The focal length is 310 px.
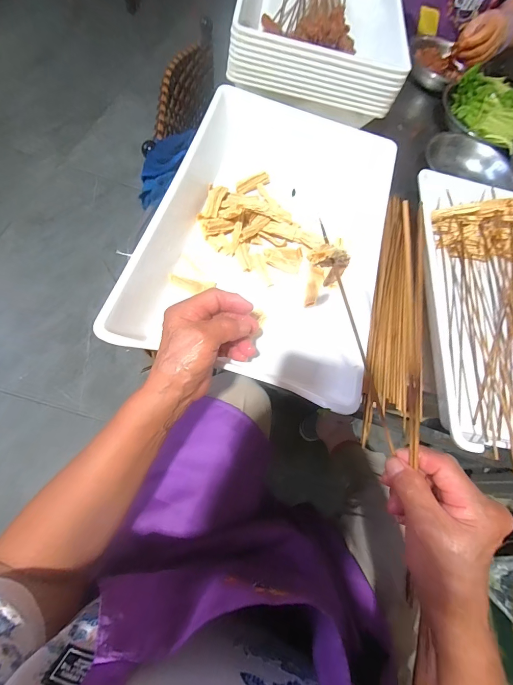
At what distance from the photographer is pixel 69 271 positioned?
94.4 cm

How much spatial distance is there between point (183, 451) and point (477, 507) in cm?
29.8

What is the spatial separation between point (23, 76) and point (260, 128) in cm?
146.1

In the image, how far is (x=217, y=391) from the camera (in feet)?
1.455

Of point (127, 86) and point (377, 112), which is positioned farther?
point (127, 86)

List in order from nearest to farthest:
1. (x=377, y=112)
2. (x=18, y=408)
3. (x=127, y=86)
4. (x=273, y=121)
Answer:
(x=273, y=121) < (x=377, y=112) < (x=18, y=408) < (x=127, y=86)

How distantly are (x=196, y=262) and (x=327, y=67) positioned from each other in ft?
1.232

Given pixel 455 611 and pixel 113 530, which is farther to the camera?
pixel 113 530

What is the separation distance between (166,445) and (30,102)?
1553mm

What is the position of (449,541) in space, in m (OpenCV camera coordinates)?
(0.127, 0.131, 0.208)

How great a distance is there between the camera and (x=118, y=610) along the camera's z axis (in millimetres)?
225

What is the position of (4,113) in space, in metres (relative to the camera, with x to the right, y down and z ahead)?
(-0.961, -0.875, 1.201)

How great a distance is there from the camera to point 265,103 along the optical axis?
45.5 centimetres

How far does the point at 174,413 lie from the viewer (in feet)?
0.902

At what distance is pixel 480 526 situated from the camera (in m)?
0.205

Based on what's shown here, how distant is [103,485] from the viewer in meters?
0.258

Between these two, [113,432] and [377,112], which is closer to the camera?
[113,432]

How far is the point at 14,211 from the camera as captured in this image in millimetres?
1039

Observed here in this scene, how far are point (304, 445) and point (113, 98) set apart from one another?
5.041ft

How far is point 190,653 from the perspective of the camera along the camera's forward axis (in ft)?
0.679

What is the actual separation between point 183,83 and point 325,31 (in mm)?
238

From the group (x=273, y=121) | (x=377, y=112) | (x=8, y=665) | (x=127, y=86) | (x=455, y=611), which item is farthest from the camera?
(x=127, y=86)

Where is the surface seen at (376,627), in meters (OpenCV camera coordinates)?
(0.137, 0.325, 0.360)
